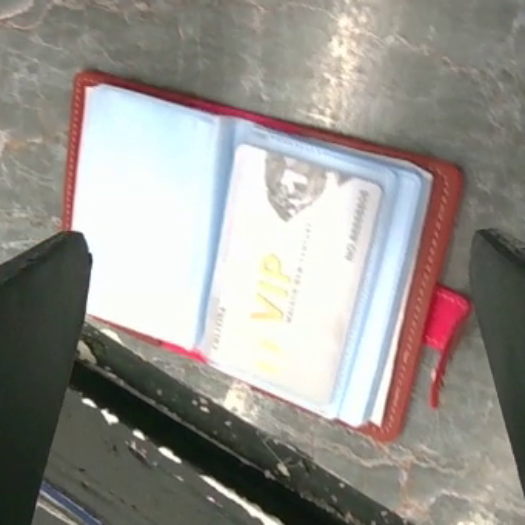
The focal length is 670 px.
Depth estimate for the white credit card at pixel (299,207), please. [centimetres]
approximately 22.8cm
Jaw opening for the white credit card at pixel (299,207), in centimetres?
approximately 5.3cm
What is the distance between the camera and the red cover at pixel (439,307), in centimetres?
approximately 22.2cm
